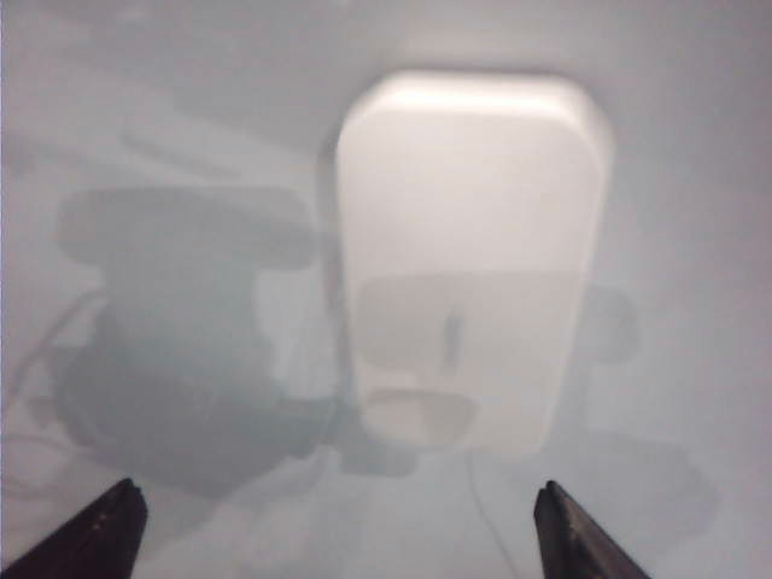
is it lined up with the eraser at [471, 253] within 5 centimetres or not Yes
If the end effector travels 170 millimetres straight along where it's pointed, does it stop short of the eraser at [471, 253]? No
